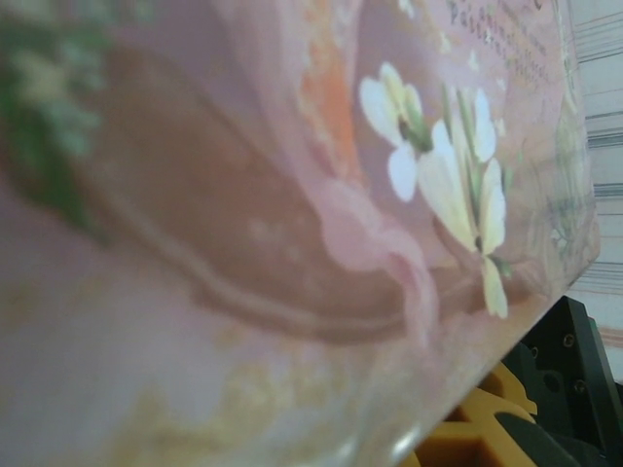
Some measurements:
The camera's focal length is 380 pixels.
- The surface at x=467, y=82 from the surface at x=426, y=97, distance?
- ~0.7 in
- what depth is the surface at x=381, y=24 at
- ~2.4 in
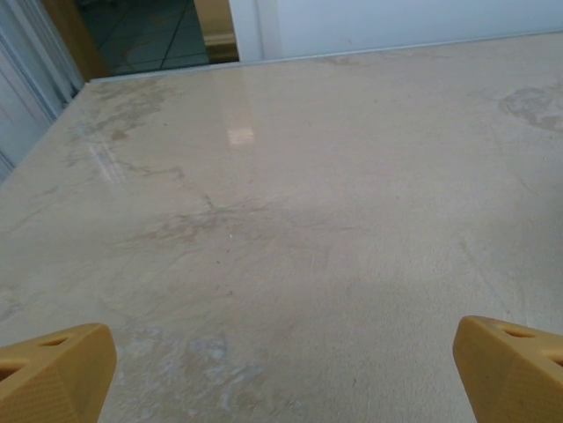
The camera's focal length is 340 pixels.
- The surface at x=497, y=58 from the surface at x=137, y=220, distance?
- ~15.6 in
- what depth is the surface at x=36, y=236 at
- ~10.0 in
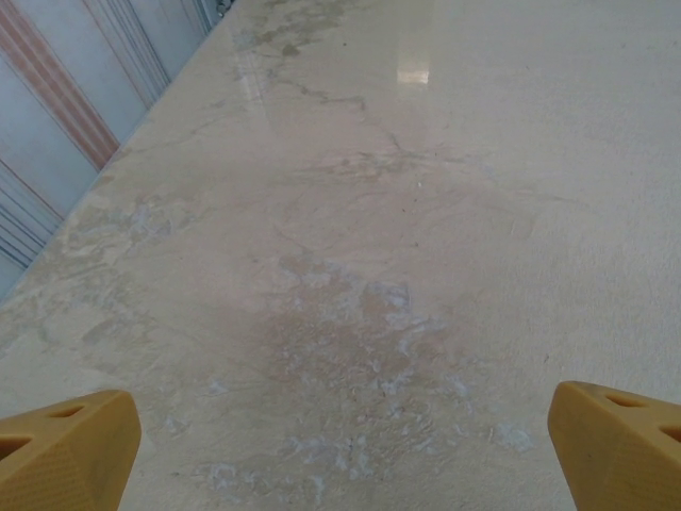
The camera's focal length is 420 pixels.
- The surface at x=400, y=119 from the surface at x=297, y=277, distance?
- ~5.4 in
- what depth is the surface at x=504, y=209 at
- ~9.0 in
